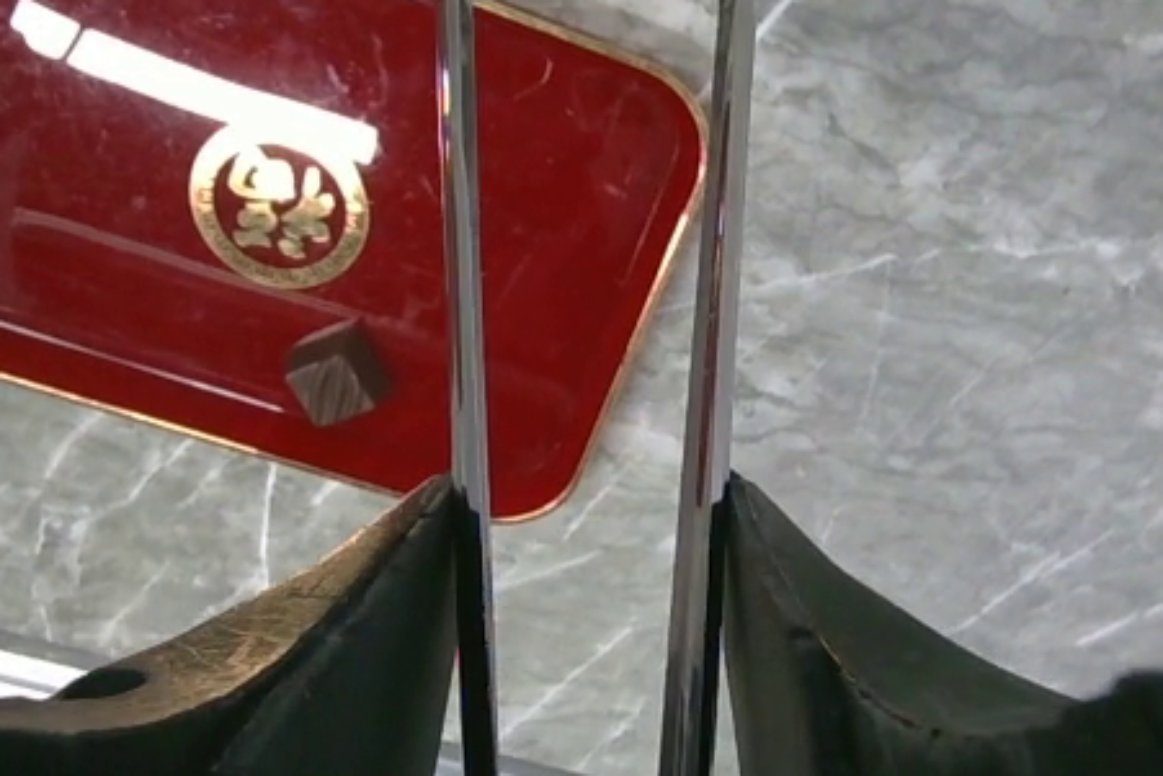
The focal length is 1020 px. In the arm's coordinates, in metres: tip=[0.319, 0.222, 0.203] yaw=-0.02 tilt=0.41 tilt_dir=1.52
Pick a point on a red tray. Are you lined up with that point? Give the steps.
Red tray: at (99, 50)
Where the gripper would land: (607, 165)
Error right in the image ≈ -0.150 m
Error up in the image ≈ 0.037 m
Image right, in the arm's axes = (cos(yaw), sin(yaw)) = (cos(-0.02), sin(-0.02)) = (1.000, -0.020)
Image up, in the arm's axes = (-sin(yaw), cos(yaw)) = (0.020, 1.000)
Move = error right × image right + error up × image up = -0.150 × (1.000, -0.020) + 0.037 × (0.020, 1.000) = (-0.149, 0.040) m
Goal = tip + move = (0.319, 0.222) + (-0.149, 0.040) = (0.170, 0.262) m
Length of the move = √((-0.149)² + 0.040²) = 0.154 m
Lined up (within 0.02 m)? 0.154 ≥ 0.02, so no
